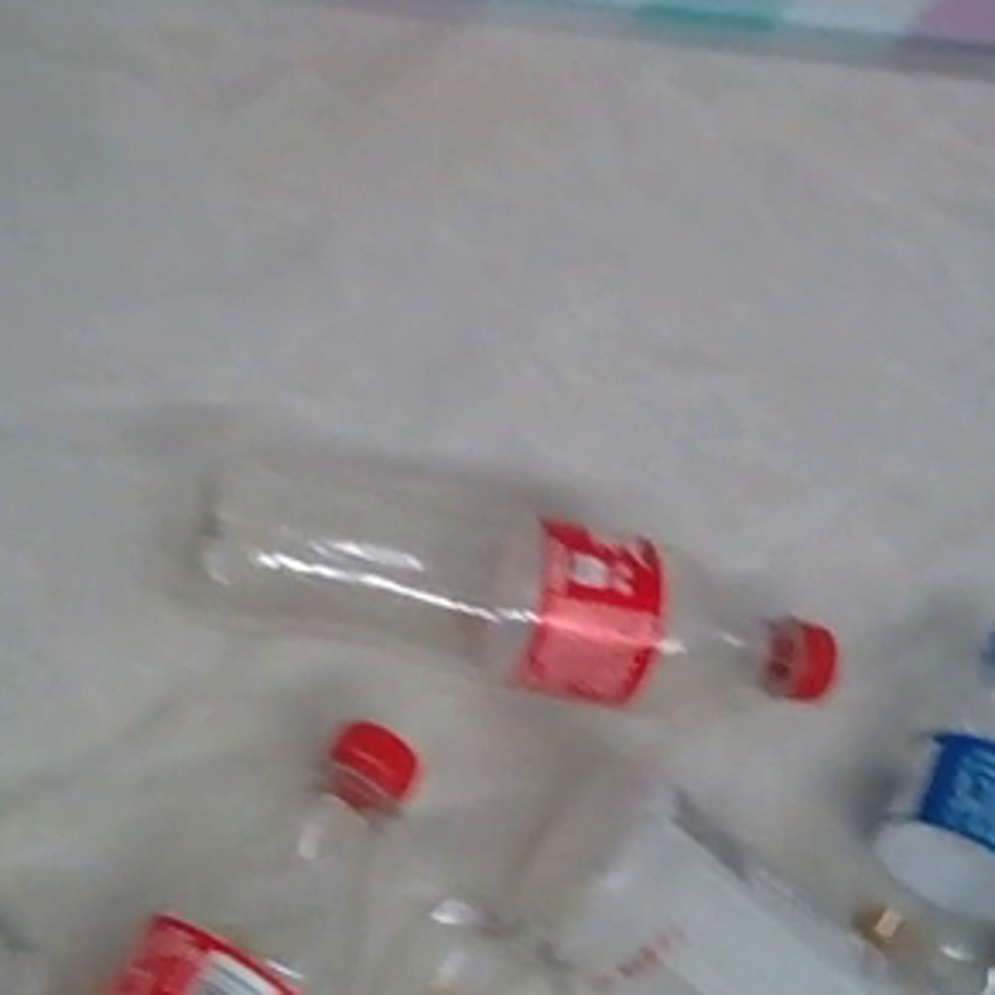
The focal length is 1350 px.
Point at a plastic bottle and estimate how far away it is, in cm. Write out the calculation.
Pixel: (323, 538)
Edges: (207, 502), (834, 670)
Size in the image = √((834 − 207)² + (670 − 502)²) = 649 px
Physical size ≈ 23.7 cm
Depth = focal length × physical size ÷ size in the image = 1350 × 23.7 ÷ 649 = 49.3 cm
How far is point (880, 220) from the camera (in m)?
0.688
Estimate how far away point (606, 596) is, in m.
0.457
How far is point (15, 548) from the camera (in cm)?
45.4
